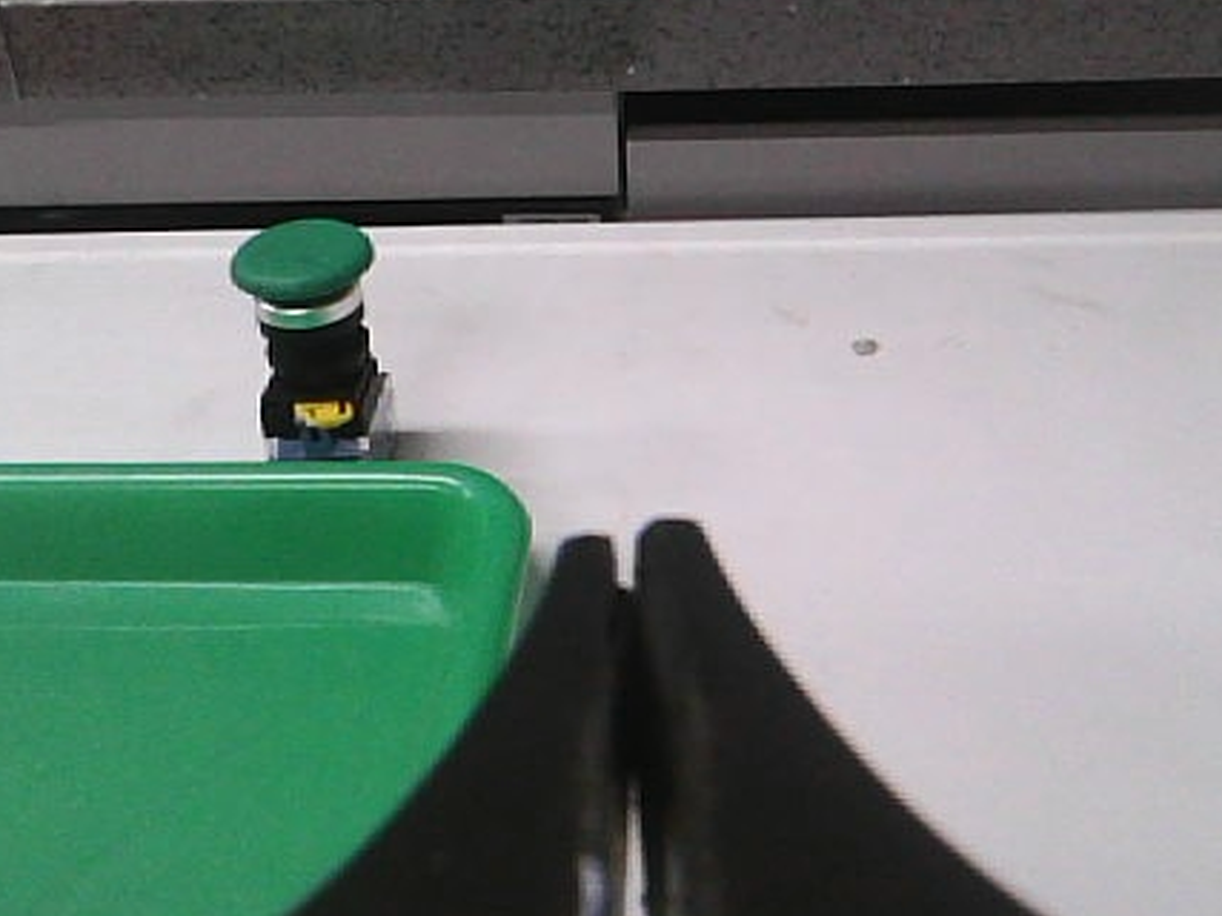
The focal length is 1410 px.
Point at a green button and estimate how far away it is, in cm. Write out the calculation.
Location: (299, 261)
Endpoints: (232, 276), (370, 248)
Size in pixels = sqrt((370 - 232)**2 + (276 - 248)**2) = 141 px
True size ~ 3.7 cm
Distance = focal length * true size / size in pixels = 1410 * 3.7 / 141 = 37.0 cm
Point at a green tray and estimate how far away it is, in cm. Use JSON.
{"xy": [70, 714], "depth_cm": 34.0}
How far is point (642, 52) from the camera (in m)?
0.51
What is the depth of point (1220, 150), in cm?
53.3
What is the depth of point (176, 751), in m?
0.33
